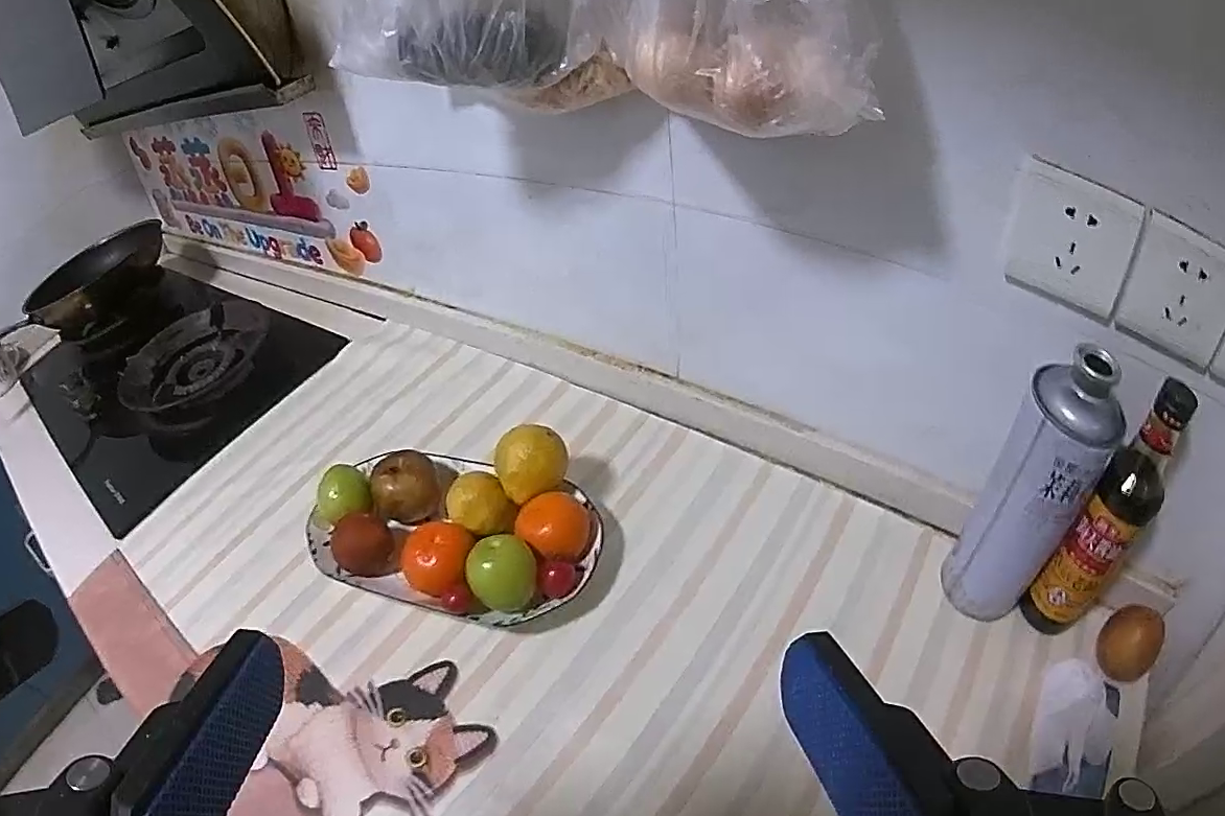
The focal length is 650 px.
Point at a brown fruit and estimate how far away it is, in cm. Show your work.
Pixel: (363, 546)
Endpoints: (330, 545), (394, 545)
Apparent span = 394 - 330 = 64 px
Physical span ≈ 5.5 cm
Distance from the camera = focal length · physical span / apparent span = 650 · 5.5 / 64 = 55.9 cm
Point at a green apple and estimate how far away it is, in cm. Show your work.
Pixel: (502, 569)
Endpoints: (499, 611), (504, 534)
Apparent span = √((504 - 499)² + (611 - 534)²) = 77 px
Physical span ≈ 5.9 cm
Distance from the camera = focal length · physical span / apparent span = 650 · 5.9 / 77 = 49.8 cm
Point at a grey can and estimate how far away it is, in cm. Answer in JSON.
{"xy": [1070, 423], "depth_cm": 29.6}
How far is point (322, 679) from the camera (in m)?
0.50
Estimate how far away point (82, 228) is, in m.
1.09
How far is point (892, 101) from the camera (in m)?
0.32
